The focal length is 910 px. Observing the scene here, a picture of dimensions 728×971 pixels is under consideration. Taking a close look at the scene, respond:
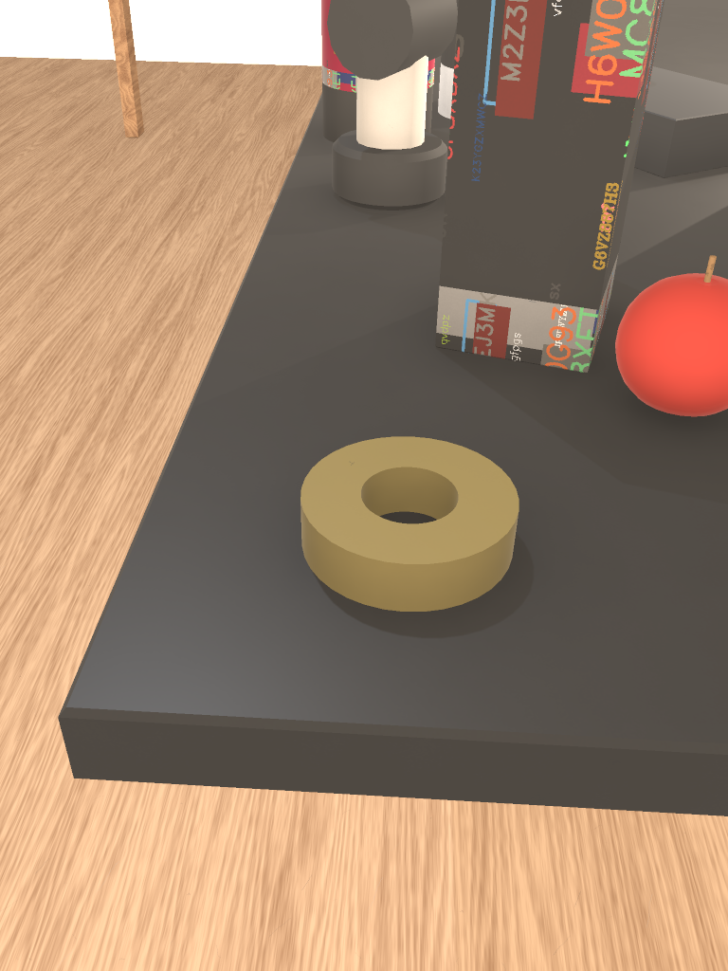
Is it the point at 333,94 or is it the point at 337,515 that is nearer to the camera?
the point at 337,515

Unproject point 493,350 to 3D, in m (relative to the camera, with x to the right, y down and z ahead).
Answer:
(0.059, -0.062, 0.420)

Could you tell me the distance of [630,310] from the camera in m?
0.369

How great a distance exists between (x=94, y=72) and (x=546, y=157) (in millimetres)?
4717

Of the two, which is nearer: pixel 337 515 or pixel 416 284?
pixel 337 515

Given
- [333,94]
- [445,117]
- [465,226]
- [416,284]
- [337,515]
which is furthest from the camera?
[445,117]

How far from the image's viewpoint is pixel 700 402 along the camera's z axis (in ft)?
1.172

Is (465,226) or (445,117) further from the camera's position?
(445,117)

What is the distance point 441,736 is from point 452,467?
10.1 cm

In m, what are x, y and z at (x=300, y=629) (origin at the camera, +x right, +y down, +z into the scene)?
(-0.019, 0.043, 0.274)

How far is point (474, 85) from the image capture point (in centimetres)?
36.0

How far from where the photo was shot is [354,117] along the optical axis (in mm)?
698

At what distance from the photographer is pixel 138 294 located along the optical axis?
2.294m

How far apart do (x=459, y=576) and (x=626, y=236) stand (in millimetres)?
357

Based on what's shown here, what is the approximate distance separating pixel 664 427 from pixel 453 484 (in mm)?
118

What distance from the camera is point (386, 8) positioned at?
0.524 m

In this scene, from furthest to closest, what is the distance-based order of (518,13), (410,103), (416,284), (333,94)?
(333,94) → (410,103) → (416,284) → (518,13)

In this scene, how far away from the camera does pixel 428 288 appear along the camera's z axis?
0.486 meters

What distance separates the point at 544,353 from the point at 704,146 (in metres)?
0.351

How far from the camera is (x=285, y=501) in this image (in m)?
0.327

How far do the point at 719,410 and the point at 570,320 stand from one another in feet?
0.247

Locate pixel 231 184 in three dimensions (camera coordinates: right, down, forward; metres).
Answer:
(-0.440, -1.002, 3.042)

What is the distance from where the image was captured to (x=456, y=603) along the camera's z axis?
283mm
